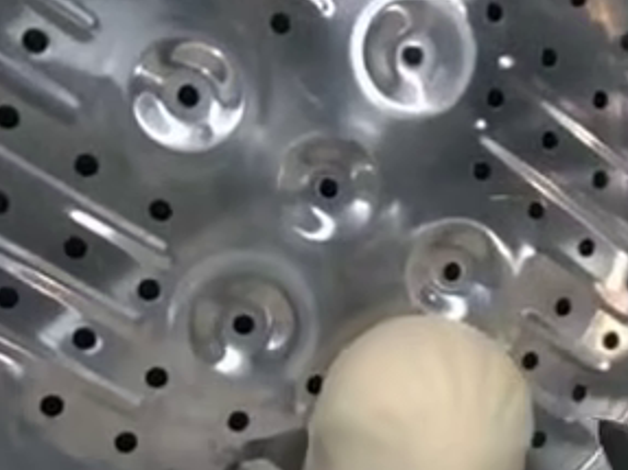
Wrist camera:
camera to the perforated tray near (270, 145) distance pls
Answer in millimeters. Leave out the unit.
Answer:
233
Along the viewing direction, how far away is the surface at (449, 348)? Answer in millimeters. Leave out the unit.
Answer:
233
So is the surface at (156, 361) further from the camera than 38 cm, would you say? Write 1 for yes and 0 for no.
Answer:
0
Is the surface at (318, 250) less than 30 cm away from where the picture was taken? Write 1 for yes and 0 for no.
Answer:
1
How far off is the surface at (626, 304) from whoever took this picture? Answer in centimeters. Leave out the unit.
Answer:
25.0
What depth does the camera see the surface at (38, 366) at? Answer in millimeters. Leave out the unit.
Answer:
231
